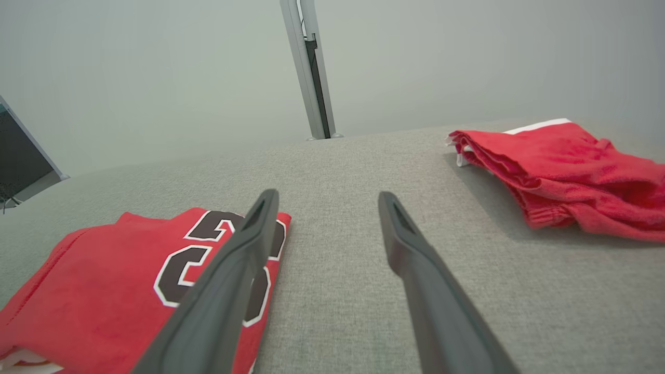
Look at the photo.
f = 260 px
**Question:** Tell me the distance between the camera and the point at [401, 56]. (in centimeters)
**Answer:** Its depth is about 61.3 centimetres.

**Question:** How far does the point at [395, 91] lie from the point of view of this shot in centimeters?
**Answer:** Roughly 66.2 centimetres.

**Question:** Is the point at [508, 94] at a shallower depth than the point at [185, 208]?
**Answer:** No.

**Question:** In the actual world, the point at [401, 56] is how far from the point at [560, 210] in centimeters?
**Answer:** Looks like 55.0 centimetres.

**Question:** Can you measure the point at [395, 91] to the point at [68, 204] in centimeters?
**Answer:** My estimate is 69.9 centimetres.

